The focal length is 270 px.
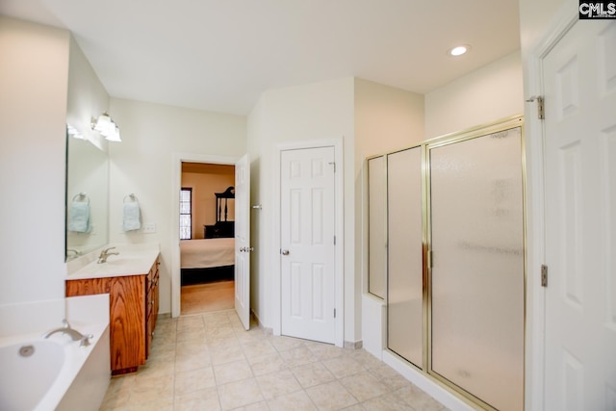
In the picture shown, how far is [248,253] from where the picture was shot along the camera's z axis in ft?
10.1

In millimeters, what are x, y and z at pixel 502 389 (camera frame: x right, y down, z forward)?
(1149, 1084, 1593)

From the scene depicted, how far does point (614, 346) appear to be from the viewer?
0.82 meters

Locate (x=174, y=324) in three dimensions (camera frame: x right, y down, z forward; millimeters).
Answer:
(-1603, 1435, 3248)

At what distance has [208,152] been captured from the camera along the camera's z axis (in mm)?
3719

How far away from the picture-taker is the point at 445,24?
1991 millimetres

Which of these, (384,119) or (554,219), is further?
(384,119)

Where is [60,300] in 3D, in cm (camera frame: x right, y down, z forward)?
(-184, 71, 201)

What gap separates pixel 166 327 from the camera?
316 cm

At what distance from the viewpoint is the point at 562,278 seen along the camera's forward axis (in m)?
1.06

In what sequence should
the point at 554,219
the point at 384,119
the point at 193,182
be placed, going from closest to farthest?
the point at 554,219 < the point at 384,119 < the point at 193,182

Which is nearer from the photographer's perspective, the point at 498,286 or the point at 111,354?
the point at 498,286

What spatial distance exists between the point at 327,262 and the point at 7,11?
3.12m

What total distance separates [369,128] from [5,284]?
319 centimetres

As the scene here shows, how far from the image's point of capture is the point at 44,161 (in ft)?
6.44

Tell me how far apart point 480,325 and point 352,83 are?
2343mm

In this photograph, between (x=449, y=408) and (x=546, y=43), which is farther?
(x=449, y=408)

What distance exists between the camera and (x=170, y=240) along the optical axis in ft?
11.4

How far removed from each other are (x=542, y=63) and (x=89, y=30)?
2912 mm

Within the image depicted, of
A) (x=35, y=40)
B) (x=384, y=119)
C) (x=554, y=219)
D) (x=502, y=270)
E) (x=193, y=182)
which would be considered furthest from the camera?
(x=193, y=182)

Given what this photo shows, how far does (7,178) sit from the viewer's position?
1.86 m

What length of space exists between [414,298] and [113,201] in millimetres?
3479

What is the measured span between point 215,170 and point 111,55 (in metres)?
4.94
